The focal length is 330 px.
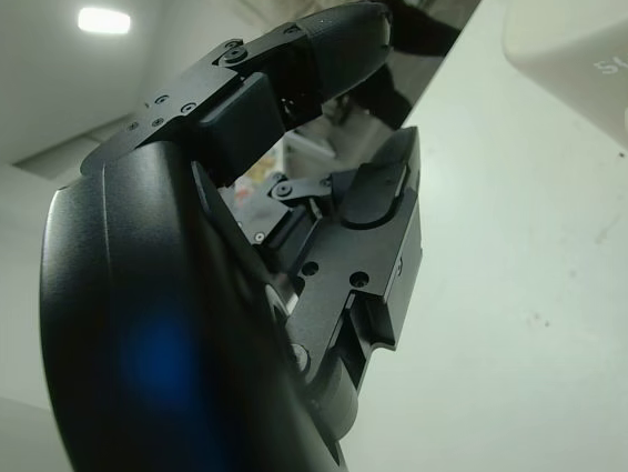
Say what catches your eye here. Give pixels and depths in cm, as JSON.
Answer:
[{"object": "toaster", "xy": [594, 39], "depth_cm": 7.4}]

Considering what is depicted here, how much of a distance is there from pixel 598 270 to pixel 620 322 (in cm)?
2.6

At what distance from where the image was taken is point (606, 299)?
0.15m

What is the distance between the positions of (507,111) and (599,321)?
169mm

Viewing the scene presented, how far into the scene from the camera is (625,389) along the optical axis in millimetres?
135

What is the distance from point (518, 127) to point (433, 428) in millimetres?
211

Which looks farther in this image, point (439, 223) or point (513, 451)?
point (439, 223)

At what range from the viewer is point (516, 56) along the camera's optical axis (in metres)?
0.10

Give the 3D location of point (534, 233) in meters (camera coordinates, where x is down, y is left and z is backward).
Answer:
(-0.001, -0.128, -0.198)

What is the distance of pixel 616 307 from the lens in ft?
0.49

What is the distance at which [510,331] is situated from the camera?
0.19 meters

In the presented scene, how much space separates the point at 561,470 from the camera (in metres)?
0.14

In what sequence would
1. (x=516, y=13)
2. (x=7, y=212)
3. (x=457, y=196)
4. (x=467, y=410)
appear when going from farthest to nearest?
(x=7, y=212), (x=457, y=196), (x=467, y=410), (x=516, y=13)

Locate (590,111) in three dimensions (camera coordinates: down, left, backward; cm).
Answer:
(-3.5, -7.9, -9.6)

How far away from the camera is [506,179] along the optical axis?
23.2 centimetres

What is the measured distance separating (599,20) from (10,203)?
7.548 ft

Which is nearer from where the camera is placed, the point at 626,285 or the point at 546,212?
the point at 626,285

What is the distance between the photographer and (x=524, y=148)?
22.8cm
